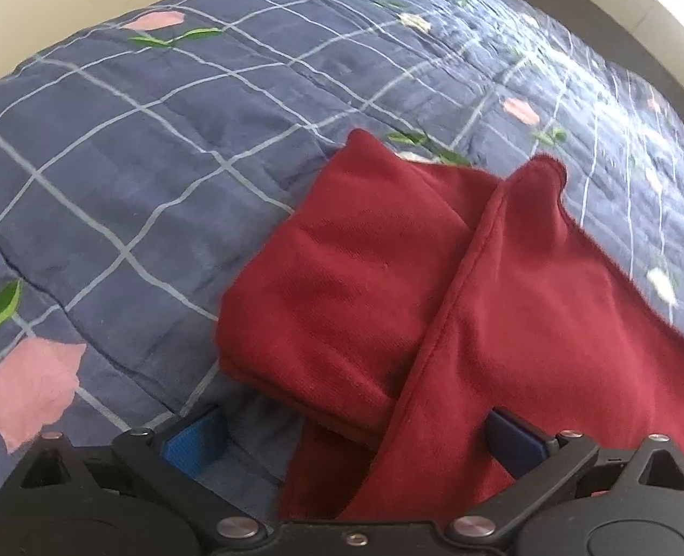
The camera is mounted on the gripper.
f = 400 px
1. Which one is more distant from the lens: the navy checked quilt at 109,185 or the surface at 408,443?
The navy checked quilt at 109,185
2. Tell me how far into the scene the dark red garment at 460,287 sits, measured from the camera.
About 17 cm
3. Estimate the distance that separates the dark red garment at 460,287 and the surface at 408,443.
About 7 cm
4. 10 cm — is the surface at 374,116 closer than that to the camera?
No
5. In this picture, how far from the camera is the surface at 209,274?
About 17 cm
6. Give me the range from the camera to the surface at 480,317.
About 17 cm
